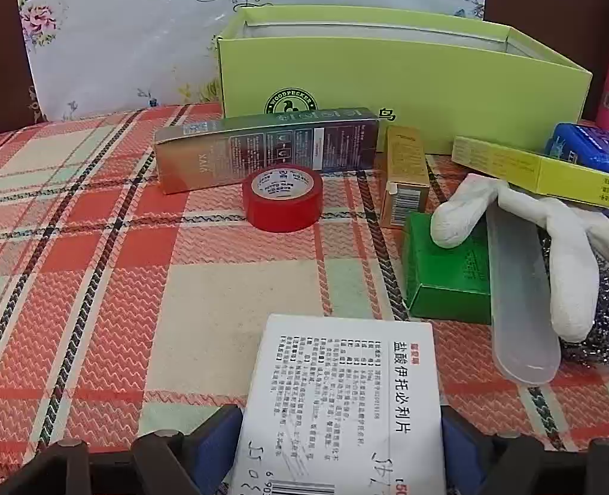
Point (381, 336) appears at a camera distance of 15.7 centimeters.
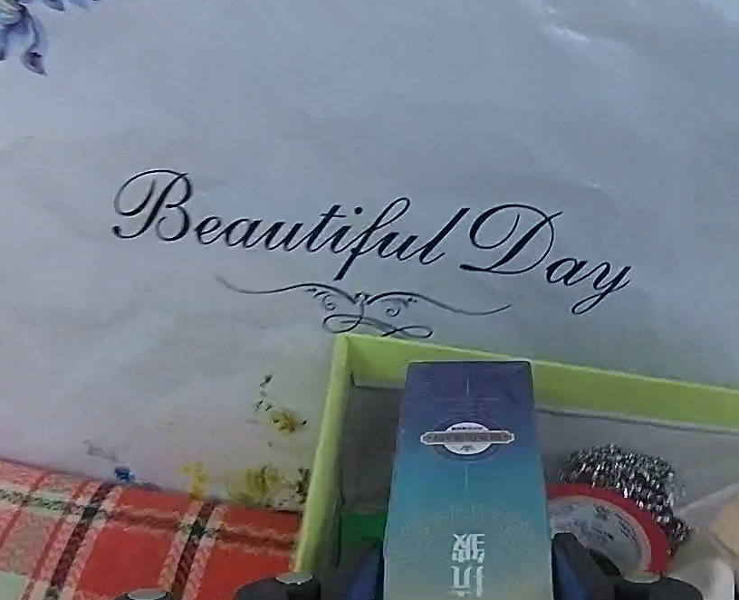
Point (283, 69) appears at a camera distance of 18.9 centimeters.
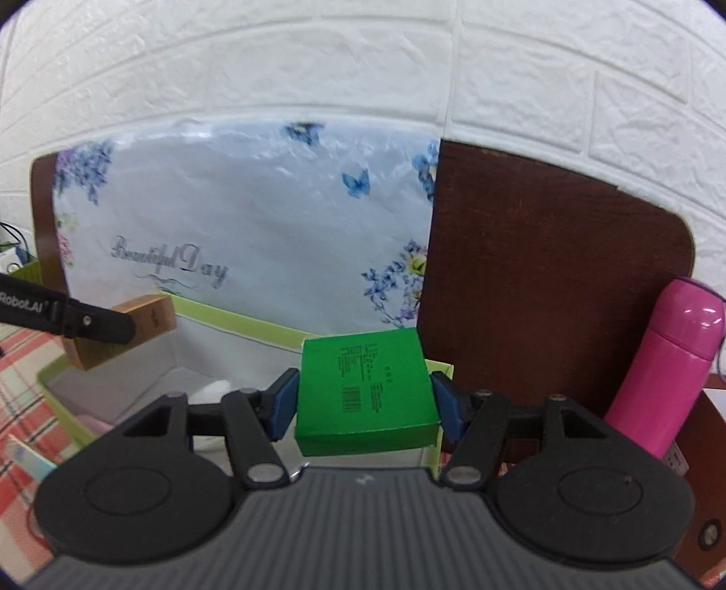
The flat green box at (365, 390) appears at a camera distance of 12.9 centimeters.
